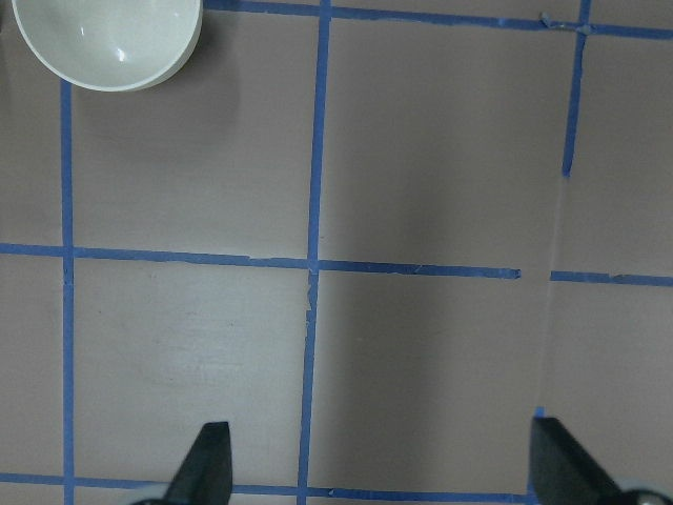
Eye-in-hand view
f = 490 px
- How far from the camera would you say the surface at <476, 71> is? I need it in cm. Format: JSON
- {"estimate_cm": 46.6}
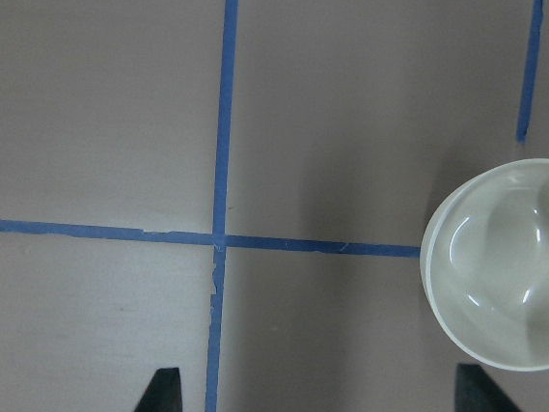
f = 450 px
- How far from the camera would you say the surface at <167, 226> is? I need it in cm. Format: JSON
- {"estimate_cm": 37.1}
